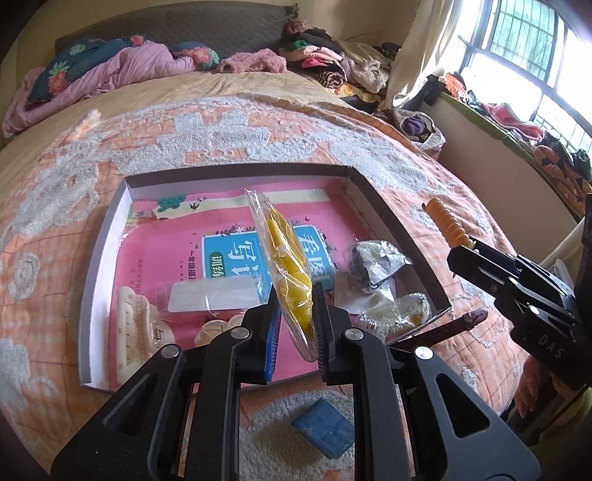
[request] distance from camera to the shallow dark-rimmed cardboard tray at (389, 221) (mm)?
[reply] 249
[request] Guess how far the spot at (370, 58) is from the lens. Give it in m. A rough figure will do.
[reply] 1.23
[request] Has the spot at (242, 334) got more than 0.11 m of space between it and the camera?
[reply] nope
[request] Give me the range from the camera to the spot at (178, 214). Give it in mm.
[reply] 231
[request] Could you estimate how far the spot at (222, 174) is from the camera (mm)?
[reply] 255
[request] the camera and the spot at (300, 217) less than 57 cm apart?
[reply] yep
